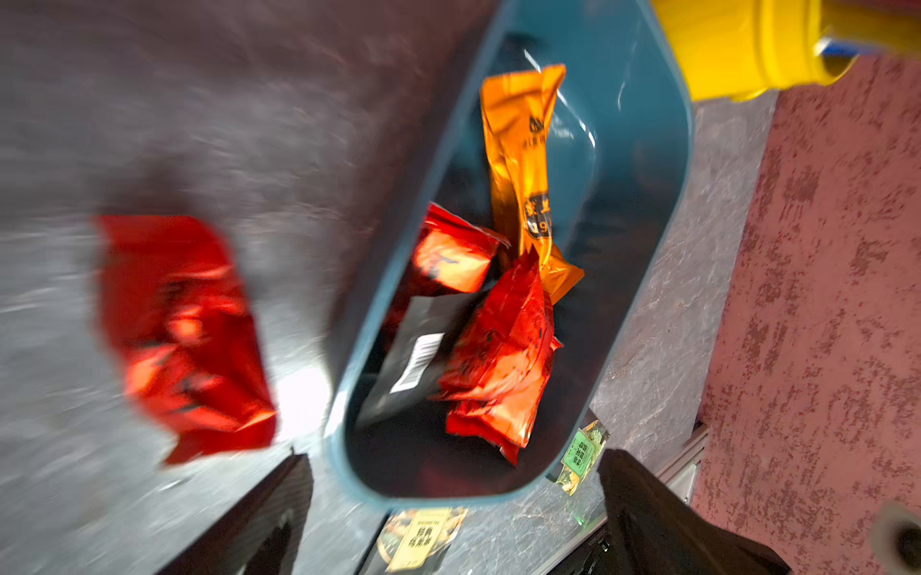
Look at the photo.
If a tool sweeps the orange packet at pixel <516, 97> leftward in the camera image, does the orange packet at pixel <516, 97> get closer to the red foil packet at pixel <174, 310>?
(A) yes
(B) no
A

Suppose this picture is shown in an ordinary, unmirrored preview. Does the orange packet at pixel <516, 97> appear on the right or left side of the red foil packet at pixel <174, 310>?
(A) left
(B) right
B

